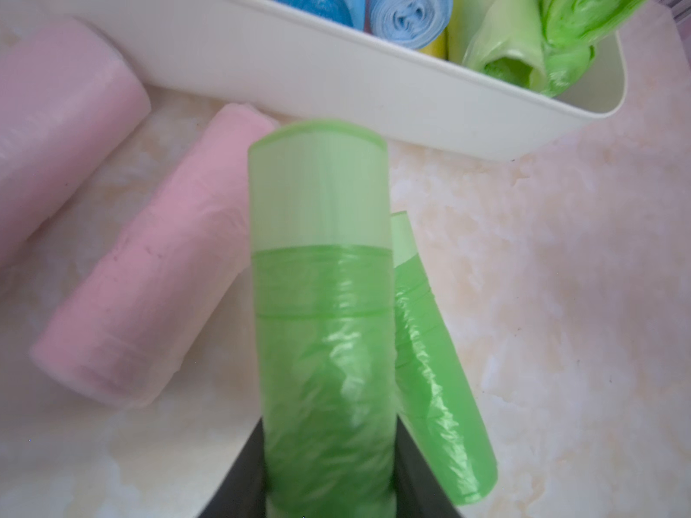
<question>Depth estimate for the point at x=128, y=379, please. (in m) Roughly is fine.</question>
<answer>about 0.11 metres</answer>
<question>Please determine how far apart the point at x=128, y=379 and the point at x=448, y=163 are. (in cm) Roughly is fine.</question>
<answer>about 24 centimetres</answer>
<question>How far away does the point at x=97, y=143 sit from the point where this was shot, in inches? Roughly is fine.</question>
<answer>about 5 inches</answer>
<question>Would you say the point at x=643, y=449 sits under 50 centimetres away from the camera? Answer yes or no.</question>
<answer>yes</answer>
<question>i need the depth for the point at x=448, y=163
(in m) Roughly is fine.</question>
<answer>about 0.24 metres</answer>
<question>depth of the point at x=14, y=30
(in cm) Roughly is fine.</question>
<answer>about 15 centimetres</answer>
